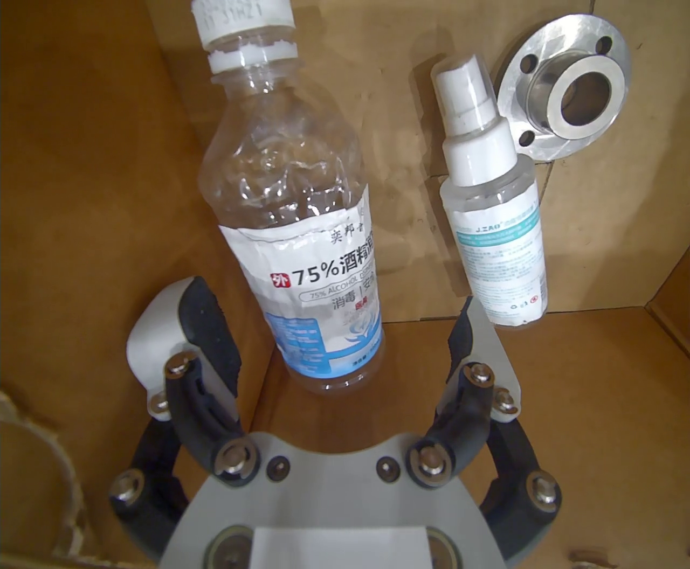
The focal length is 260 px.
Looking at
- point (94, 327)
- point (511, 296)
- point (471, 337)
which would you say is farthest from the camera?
point (511, 296)

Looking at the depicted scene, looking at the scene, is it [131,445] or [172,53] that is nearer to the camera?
[131,445]

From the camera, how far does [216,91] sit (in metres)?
0.12

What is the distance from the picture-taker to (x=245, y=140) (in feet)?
0.27

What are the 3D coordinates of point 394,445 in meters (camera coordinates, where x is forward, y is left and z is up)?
(0.061, -0.014, -0.038)

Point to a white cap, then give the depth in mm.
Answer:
(246, 21), 67 mm

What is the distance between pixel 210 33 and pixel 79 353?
0.10 m

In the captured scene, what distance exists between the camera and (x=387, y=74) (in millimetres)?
109

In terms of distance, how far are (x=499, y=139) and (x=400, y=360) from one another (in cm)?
14.3

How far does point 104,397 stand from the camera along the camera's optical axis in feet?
0.26

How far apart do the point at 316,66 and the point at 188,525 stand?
158mm

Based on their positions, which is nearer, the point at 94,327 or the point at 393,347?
the point at 94,327

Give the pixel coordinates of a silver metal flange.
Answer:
(566, 91)

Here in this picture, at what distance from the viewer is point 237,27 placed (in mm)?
67

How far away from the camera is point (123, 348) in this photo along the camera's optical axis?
87 mm

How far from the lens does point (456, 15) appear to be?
94mm

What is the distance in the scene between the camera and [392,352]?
19.2cm

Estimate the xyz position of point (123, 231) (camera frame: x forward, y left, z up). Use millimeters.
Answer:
(90, 77, 20)

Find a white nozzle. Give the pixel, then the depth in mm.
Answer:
(480,152), 98 mm

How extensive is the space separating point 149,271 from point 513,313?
7.08 inches
